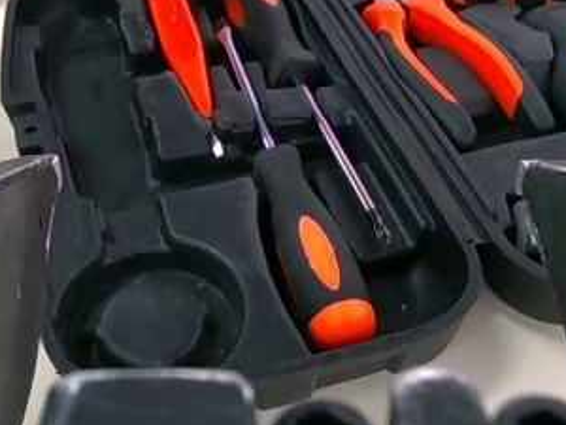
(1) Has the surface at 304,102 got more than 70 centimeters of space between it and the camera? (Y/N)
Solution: N
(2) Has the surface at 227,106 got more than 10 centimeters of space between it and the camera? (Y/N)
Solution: Y
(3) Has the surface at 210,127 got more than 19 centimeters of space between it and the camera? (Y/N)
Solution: Y
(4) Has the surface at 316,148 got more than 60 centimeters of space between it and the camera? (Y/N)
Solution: N
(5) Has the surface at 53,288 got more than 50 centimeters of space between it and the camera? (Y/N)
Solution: N
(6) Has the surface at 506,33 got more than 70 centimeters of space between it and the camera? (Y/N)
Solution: N
